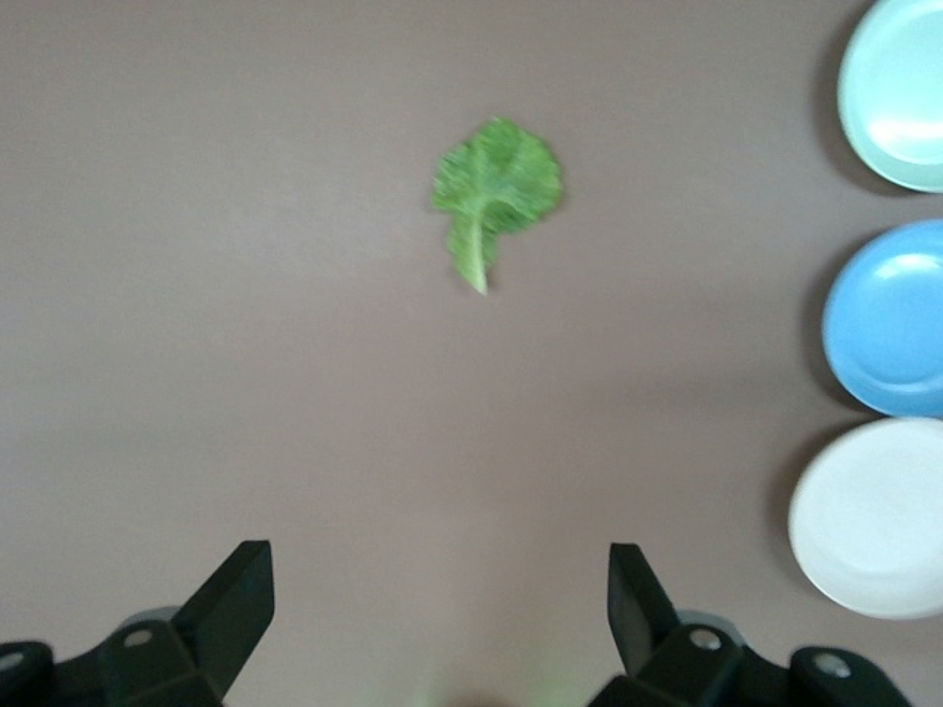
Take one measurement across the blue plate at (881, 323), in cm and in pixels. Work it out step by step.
True size ≈ 18.1 cm
Opposite edges: (882, 236), (882, 411)
Apparent size = 411 - 236 = 175 px
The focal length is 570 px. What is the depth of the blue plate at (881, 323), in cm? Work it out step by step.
Distance from the camera = focal length × true size / apparent size = 570 × 18.1 / 175 = 59.0 cm
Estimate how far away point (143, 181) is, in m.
0.62
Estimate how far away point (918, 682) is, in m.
0.66
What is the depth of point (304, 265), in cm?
62.1
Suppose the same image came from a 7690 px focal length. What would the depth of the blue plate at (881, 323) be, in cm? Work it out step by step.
Distance from the camera = focal length × true size / apparent size = 7690 × 18.1 / 175 = 795.4 cm
